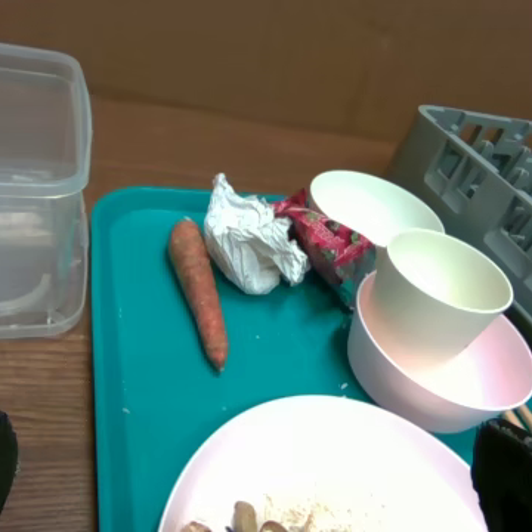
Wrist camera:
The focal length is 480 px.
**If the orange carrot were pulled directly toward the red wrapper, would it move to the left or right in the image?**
Right

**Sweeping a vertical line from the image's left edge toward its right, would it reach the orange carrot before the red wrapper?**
Yes

